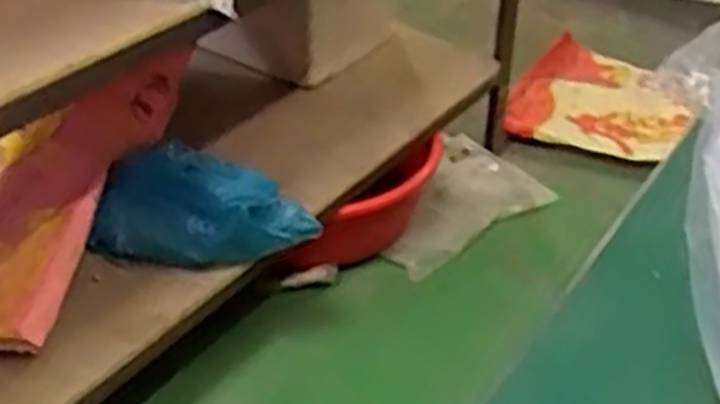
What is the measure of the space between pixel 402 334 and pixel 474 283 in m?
0.157

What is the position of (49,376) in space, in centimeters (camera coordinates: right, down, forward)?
(-35.6, 19.9, 108.4)

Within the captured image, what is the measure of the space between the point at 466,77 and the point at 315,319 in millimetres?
473

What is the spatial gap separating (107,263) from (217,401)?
27.9cm

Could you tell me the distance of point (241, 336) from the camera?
141.6 centimetres

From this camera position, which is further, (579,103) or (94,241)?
(579,103)

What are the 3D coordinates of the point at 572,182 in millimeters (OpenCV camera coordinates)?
(394, -37, 1745)

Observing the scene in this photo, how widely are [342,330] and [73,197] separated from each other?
0.452 m

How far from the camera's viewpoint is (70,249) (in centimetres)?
120.1

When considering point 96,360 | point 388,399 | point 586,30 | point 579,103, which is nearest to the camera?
point 96,360

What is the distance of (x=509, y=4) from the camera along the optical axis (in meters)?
1.937

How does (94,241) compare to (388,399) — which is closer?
(94,241)

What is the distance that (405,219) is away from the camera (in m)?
1.561

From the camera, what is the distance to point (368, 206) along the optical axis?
1.488 m

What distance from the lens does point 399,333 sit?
1427mm

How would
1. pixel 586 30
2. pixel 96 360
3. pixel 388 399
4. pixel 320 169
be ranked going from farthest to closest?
pixel 586 30
pixel 320 169
pixel 388 399
pixel 96 360

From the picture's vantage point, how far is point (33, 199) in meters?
1.223

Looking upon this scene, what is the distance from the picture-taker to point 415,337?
1.420m

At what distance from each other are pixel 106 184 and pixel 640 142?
1018mm

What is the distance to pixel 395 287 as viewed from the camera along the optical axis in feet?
4.896

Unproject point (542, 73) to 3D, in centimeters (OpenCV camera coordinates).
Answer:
(39.6, -27.8, 204.3)

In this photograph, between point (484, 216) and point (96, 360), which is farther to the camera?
point (484, 216)

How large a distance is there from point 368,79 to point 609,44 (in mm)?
821
